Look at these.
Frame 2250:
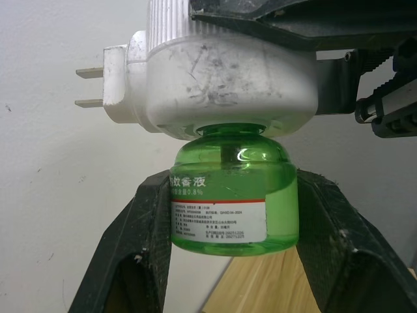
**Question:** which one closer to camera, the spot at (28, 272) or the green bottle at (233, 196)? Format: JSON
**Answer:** {"answer": "green bottle at (233, 196)"}

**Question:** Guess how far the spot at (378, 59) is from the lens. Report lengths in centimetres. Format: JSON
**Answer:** {"answer_cm": 11.2}

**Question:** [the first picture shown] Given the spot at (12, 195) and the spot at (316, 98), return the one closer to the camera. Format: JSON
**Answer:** {"answer": "spot at (316, 98)"}

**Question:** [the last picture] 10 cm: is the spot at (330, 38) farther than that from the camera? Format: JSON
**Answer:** {"answer": false}

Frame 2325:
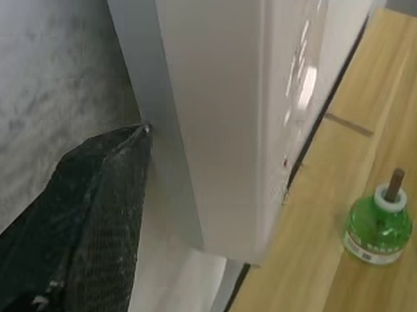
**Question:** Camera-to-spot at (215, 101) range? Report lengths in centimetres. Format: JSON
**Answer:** {"answer_cm": 9.5}

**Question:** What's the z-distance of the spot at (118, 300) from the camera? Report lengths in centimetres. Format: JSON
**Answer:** {"answer_cm": 7.9}

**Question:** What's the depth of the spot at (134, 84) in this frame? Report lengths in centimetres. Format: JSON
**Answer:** {"answer_cm": 10.1}

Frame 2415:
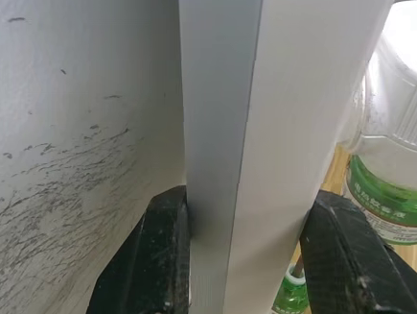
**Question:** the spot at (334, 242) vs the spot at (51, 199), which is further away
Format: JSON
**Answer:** {"answer": "spot at (51, 199)"}

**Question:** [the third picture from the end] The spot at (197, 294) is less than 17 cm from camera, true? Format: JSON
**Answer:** {"answer": false}

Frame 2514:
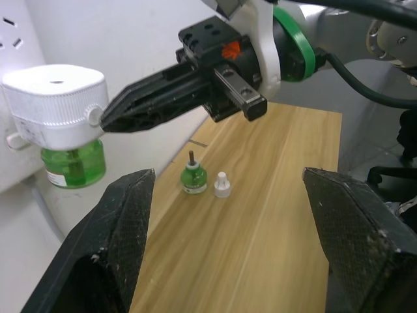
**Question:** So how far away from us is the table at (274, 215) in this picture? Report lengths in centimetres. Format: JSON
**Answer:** {"answer_cm": 38.7}

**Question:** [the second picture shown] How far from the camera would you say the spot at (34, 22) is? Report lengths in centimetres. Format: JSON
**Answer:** {"answer_cm": 8.4}

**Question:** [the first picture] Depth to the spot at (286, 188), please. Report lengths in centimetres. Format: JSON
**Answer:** {"answer_cm": 7.4}

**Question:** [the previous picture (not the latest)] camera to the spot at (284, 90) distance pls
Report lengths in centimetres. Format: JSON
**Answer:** {"answer_cm": 6.2}

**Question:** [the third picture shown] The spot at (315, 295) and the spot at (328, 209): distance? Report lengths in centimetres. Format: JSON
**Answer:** {"answer_cm": 1.8}

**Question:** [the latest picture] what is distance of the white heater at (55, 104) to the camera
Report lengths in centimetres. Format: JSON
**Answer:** {"answer_cm": 15.2}

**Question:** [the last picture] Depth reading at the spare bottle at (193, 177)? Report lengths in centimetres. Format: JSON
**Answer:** {"answer_cm": 43.1}

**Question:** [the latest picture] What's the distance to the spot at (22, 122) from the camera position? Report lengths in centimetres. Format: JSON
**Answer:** {"answer_cm": 16.3}

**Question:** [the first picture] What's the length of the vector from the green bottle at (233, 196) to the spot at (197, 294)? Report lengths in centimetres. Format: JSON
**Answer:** {"answer_cm": 36.5}

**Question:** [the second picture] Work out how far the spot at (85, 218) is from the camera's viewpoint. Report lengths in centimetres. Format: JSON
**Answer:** {"answer_cm": 6.8}

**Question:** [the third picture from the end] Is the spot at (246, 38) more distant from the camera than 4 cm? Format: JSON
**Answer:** {"answer": true}

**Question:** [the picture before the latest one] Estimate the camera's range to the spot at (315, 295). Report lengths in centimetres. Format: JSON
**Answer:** {"answer_cm": 7.8}

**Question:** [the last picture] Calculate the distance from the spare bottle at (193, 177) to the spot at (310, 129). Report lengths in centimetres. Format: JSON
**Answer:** {"answer_cm": 29.2}

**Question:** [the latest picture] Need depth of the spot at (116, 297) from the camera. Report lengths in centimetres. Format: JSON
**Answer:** {"answer_cm": 6.1}

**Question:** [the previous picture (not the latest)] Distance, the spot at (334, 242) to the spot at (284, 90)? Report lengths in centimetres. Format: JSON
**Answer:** {"answer_cm": 3.0}

